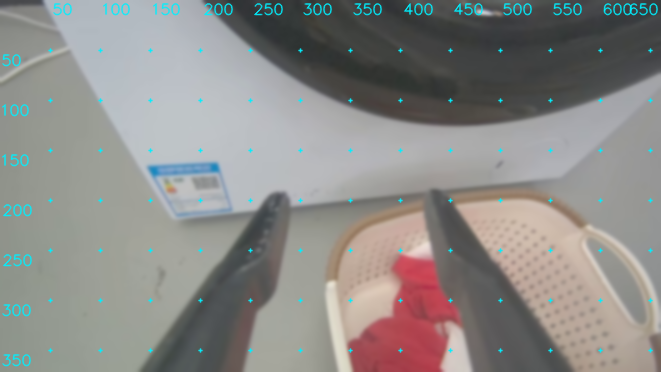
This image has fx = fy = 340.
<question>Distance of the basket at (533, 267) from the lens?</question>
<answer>16.2 inches</answer>
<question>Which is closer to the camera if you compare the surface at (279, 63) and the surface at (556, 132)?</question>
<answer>the surface at (279, 63)</answer>
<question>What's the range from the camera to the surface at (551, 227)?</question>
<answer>15.0 inches</answer>
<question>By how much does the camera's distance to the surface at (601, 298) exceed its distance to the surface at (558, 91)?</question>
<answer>2.6 inches</answer>
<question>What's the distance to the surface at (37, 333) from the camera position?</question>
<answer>16.4 inches</answer>
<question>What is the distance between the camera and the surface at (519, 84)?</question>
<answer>10.5 inches</answer>
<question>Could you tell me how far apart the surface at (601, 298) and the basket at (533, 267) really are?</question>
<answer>3.3 inches</answer>
